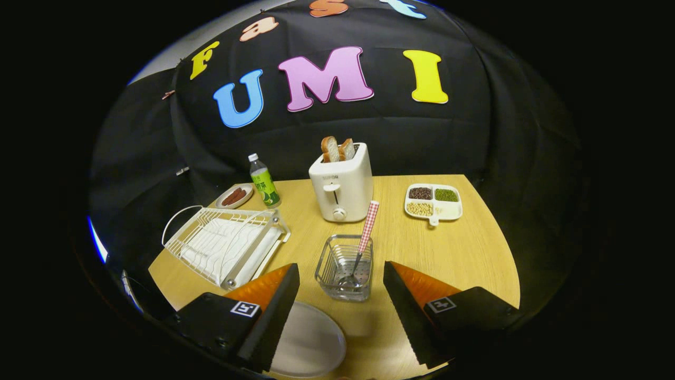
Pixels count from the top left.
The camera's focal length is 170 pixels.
i need the depth for the rack at (224, 246)
(Unit: centimeters) Return JSON. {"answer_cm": 41.5}
For my depth test, please say which of the point at (307, 323) and the table at (463, 253) is the farther object. Return JSON. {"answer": "table at (463, 253)"}
Please compute the straight-line distance between the table at (463, 253) and the toaster at (341, 187). (Unit: centimeters) Return JSON. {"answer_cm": 31.5}
Give the depth of the toaster at (341, 187) relative to the camera. (Unit: centimeters) Return JSON. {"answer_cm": 37.9}
please estimate depth for the point at (324, 124)
(Unit: centimeters) Return JSON. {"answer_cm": 64.6}
